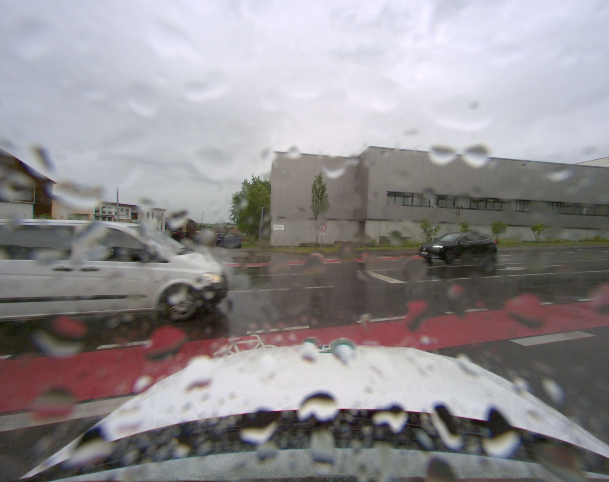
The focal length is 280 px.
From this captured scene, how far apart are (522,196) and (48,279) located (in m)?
38.9

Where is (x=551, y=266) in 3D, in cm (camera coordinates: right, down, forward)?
(1145, 117, 1207)

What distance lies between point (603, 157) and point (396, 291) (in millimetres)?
56485

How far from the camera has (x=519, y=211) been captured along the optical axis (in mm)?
30151

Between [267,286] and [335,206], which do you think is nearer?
[267,286]

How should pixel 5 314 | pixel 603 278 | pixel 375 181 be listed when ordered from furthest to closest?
pixel 375 181
pixel 603 278
pixel 5 314

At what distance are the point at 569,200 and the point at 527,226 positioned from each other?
6.19 meters

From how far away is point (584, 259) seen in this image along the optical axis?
1484cm

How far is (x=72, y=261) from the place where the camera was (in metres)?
4.92

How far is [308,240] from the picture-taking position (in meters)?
33.4

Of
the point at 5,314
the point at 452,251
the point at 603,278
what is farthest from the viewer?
the point at 452,251

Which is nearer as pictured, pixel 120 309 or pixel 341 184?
pixel 120 309

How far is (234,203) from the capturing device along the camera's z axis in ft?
259

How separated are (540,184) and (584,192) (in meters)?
6.07

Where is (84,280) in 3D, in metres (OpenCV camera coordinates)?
(-3.60, 0.64, 4.93)

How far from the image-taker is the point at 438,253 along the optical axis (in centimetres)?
1442

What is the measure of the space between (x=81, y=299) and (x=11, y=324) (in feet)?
3.01

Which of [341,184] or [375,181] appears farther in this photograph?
[341,184]

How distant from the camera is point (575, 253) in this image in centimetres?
1724

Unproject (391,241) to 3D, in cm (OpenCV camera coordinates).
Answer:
(898, 3, 2769)

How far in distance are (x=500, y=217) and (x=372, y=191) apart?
606 inches

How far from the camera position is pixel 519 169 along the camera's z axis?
97.9ft

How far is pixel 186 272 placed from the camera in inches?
232
